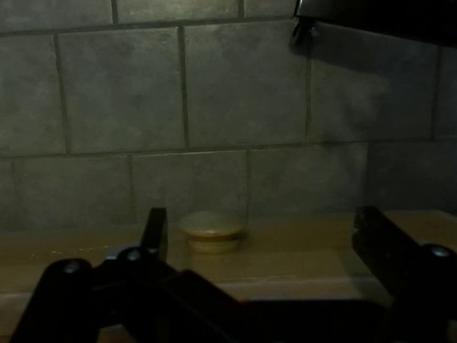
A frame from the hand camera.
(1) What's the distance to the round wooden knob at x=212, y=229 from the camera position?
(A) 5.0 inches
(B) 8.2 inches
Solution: B
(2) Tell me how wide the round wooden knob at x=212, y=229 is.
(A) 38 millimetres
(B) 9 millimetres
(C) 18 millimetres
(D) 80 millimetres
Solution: A
